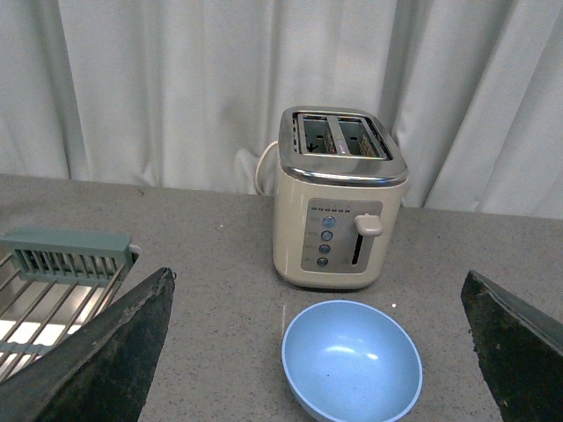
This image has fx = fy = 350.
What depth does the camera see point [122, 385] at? 7.4 cm
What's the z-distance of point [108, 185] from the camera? 68.7 cm
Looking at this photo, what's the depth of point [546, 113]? 56.3 cm
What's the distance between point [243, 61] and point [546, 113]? 49.7 cm
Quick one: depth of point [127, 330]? 7.4 cm
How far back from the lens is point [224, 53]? 54.3 cm
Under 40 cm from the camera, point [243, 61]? nope
